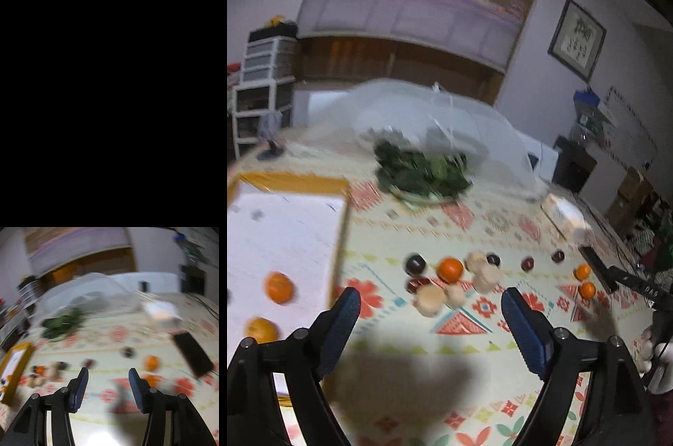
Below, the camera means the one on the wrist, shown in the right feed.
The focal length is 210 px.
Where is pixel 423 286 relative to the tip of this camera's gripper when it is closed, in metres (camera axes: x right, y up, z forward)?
(-0.019, -0.035, 0.110)

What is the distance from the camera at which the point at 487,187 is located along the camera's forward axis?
0.553 meters

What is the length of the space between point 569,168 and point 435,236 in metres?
1.592

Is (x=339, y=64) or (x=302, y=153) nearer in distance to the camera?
(x=302, y=153)

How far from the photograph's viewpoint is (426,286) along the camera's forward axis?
23.3 centimetres

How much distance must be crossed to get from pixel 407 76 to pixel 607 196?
8.376 ft

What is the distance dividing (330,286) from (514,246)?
0.334m

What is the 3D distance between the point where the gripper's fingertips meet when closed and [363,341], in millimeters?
121

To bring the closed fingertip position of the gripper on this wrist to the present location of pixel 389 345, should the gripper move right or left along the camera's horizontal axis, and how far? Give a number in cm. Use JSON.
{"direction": "left", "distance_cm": 4.9}

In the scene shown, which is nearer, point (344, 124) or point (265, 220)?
point (265, 220)

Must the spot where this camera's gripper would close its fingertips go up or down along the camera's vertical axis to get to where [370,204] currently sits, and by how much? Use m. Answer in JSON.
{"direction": "up", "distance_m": 0.075}

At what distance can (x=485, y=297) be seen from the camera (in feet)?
0.923

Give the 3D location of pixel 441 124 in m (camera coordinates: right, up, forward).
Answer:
(-0.021, 0.298, 0.587)

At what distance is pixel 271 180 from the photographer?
260 mm

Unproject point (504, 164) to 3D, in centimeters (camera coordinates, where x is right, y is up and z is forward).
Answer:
(15.8, 16.7, 57.7)

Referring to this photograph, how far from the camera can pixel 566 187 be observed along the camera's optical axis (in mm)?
1581

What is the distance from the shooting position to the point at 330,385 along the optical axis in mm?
128

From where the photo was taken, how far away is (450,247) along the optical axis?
13.24 inches

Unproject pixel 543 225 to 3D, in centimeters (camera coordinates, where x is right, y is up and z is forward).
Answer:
(24.6, -0.6, 51.9)

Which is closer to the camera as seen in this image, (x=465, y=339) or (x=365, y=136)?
(x=465, y=339)

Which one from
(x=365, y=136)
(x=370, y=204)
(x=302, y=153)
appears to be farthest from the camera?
(x=365, y=136)

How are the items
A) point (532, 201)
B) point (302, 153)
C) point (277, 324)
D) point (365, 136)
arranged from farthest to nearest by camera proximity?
1. point (532, 201)
2. point (365, 136)
3. point (302, 153)
4. point (277, 324)

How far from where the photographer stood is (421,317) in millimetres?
226

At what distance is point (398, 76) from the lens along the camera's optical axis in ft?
4.003

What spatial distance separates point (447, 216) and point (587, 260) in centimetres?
39.0

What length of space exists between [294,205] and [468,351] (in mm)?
337

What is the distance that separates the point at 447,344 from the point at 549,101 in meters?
1.824
